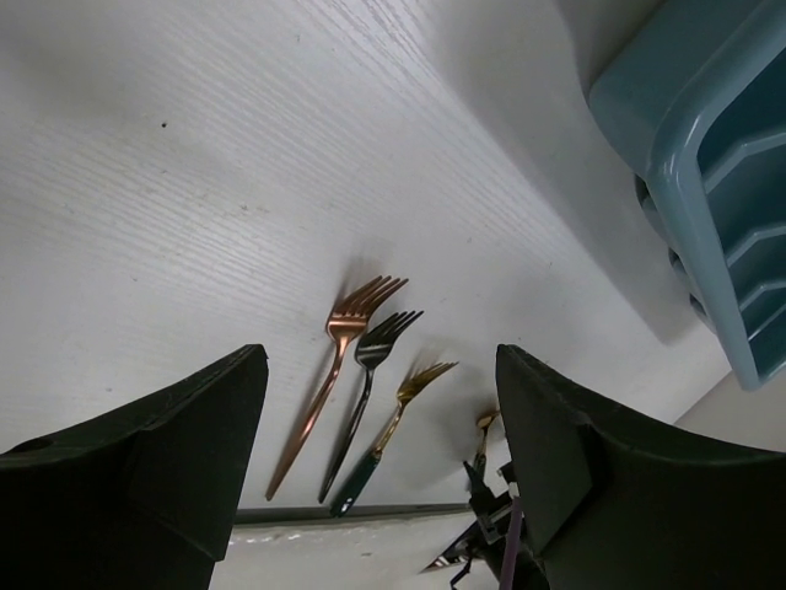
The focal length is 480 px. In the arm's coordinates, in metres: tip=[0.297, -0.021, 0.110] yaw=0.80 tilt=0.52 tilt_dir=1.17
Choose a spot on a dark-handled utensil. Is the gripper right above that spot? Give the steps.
Dark-handled utensil: at (375, 347)
Going straight down, the gripper lands at: (278, 212)
Gap right in the image ~ 0.044 m
Gap up in the image ~ -0.110 m
Image right, in the arm's axes = (cos(yaw), sin(yaw)) = (cos(0.80), sin(0.80)) = (0.697, 0.717)
Image up, in the arm's axes = (-sin(yaw), cos(yaw)) = (-0.717, 0.697)
Move = gap right * image right + gap up * image up = 0.044 * (0.697, 0.717) + (-0.110) * (-0.717, 0.697) = (0.110, -0.045) m
New position = tip + move = (0.297, -0.021) + (0.110, -0.045) = (0.407, -0.066) m
Length of the move = sqrt(0.110**2 + (-0.045)**2) = 0.119 m
Lined up (within 0.02 m)? 0.119 >= 0.02, so no
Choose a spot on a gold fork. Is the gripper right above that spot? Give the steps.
Gold fork: at (413, 386)
Going straight down, the gripper lands at: (278, 212)
Gap right in the image ~ 0.075 m
Gap up in the image ~ -0.170 m
Image right, in the arm's axes = (cos(yaw), sin(yaw)) = (cos(0.80), sin(0.80)) = (0.697, 0.717)
Image up, in the arm's axes = (-sin(yaw), cos(yaw)) = (-0.717, 0.697)
Move = gap right * image right + gap up * image up = 0.075 * (0.697, 0.717) + (-0.170) * (-0.717, 0.697) = (0.174, -0.065) m
New position = tip + move = (0.297, -0.021) + (0.174, -0.065) = (0.471, -0.086) m
Length of the move = sqrt(0.174**2 + (-0.065)**2) = 0.186 m
Lined up (within 0.02 m)? 0.186 >= 0.02, so no
